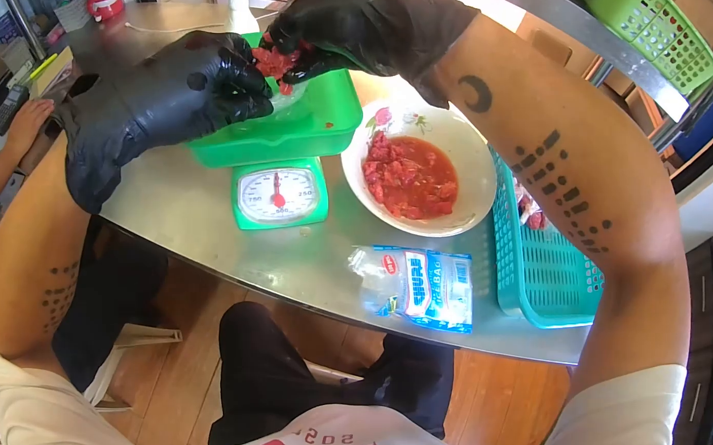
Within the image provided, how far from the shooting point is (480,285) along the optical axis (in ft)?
1.49

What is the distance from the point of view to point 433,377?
21.64 inches

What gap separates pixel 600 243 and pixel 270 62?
275 mm

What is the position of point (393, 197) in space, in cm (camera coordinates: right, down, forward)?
(5.1, -3.4, 42.8)

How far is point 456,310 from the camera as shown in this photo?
391 millimetres

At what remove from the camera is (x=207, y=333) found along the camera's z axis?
104.4 centimetres

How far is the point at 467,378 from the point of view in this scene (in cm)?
111.8

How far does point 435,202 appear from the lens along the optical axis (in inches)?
16.93

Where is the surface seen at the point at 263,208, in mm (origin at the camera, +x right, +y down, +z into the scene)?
(-115, -17, 380)

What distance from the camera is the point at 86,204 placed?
140mm

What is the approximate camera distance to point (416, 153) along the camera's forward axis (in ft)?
1.53

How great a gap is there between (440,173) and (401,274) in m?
0.18

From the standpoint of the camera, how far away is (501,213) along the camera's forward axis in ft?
1.43

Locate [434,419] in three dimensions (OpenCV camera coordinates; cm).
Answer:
(15.8, 37.4, 50.2)

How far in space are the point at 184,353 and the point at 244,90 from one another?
114.7cm
